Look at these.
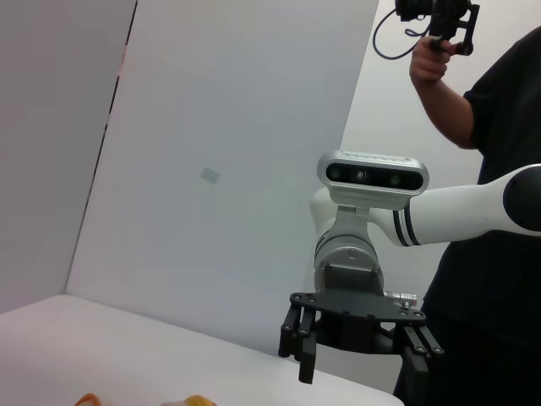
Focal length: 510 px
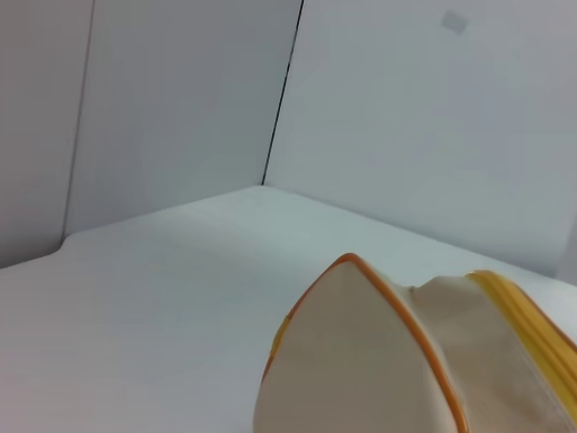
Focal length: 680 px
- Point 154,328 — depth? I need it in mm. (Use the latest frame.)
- Approximately 496mm.
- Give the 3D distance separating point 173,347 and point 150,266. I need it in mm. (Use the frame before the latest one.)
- I get 173mm.
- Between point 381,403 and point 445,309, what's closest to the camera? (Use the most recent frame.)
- It looks like point 381,403 is nearer.
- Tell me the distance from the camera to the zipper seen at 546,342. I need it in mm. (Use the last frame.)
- That's 263mm.
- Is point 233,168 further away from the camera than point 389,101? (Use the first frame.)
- no
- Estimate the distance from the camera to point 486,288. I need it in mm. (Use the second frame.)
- Point 486,288 sits about 305mm away.
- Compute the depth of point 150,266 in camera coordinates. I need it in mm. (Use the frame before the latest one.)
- Roughly 912mm.
